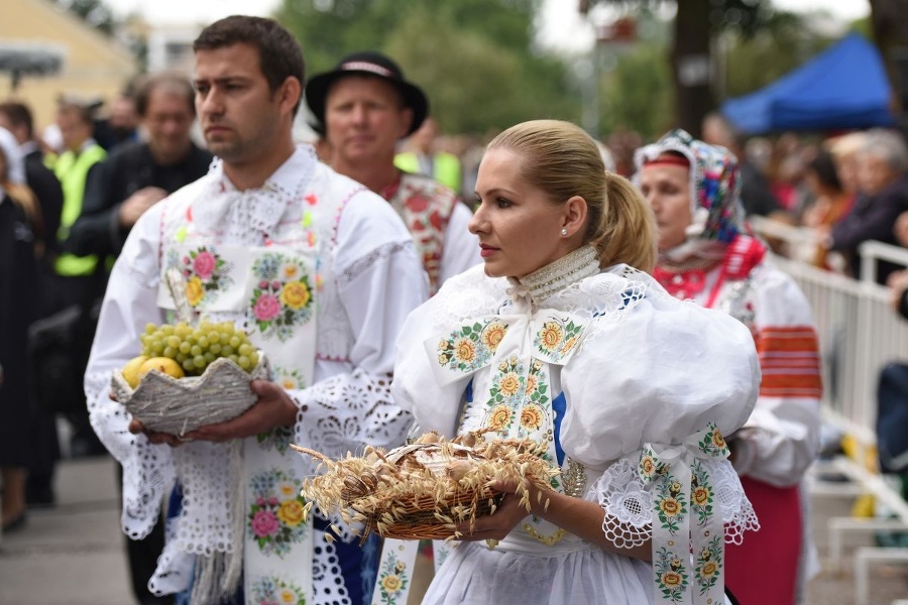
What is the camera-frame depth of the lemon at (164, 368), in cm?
712.0
